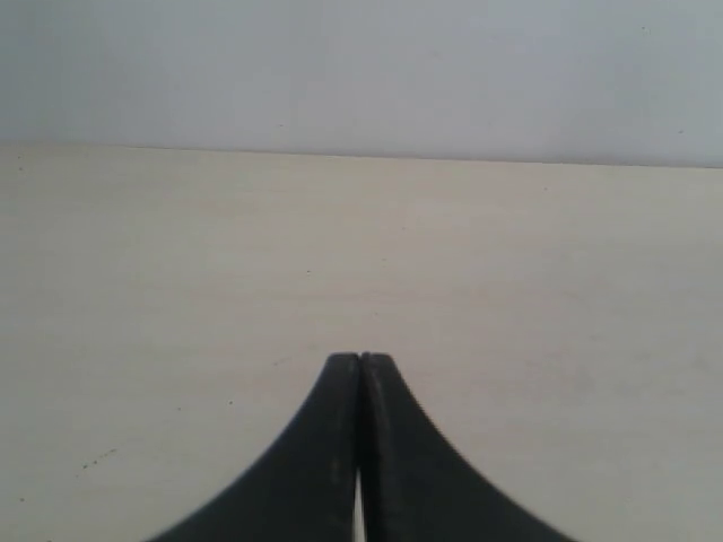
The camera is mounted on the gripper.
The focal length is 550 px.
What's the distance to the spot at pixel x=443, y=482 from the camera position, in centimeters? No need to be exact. The spot at pixel x=443, y=482 sits about 7 centimeters away.
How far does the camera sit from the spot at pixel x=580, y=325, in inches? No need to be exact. 17 inches from the camera.
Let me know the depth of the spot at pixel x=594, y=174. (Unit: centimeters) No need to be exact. Looks like 68 centimeters.
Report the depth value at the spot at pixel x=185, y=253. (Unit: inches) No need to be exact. Approximately 19 inches.
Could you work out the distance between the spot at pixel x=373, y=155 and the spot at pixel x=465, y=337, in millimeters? My estimate is 331 millimeters.
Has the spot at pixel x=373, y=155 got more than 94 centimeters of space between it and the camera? No
